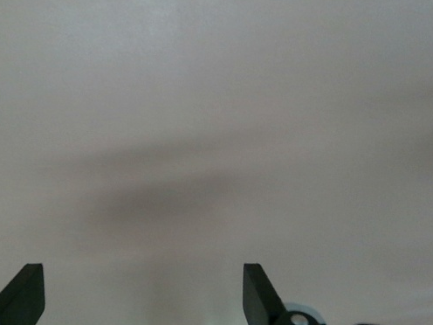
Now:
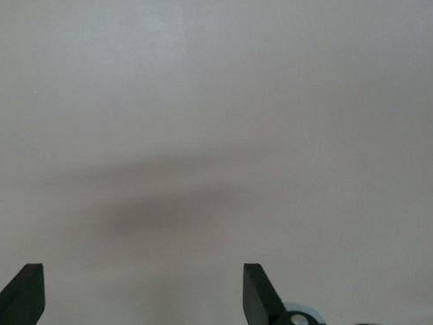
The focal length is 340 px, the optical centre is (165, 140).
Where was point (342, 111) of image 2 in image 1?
[343, 92]
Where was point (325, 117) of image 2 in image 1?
[325, 99]
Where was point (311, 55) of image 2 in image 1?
[310, 34]
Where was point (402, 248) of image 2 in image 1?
[402, 231]
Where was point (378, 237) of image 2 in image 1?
[378, 220]
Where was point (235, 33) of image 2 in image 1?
[231, 13]
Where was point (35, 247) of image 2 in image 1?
[31, 236]
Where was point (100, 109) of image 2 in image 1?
[93, 94]
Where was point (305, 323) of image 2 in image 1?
on the gripper
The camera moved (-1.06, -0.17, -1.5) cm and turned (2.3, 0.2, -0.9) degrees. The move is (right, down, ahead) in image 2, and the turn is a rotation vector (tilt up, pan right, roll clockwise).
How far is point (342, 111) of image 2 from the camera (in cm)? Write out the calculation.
In image 1: (343, 92)
Lens distortion: small
Without the rotation = (343, 92) rotated by (-2.3, -0.2, 0.9) degrees = (341, 109)
Disparity in y = 109 − 111 = -2 px, too small to triangulate
Depth by eye ≈ 60.0 cm
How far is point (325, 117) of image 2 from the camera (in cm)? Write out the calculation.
In image 1: (325, 99)
Lens distortion: small
Without the rotation = (325, 99) rotated by (-2.3, -0.2, 0.9) degrees = (323, 115)
Disparity in x = 323 − 325 = -2 px, too small to triangulate
Depth by eye ≈ 60.1 cm
